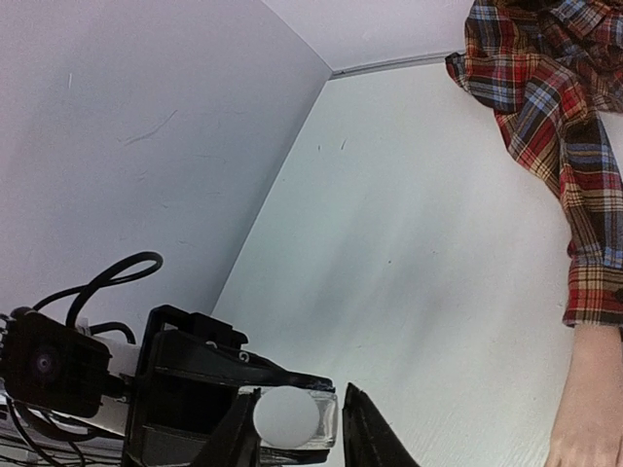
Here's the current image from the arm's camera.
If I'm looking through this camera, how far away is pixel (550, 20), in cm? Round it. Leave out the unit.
28

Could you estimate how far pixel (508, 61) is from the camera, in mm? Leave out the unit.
321

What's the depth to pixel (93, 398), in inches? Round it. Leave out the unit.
4

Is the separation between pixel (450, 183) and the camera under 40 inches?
yes

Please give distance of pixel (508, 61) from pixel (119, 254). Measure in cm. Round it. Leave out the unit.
67

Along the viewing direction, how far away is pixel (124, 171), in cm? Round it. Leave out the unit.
52

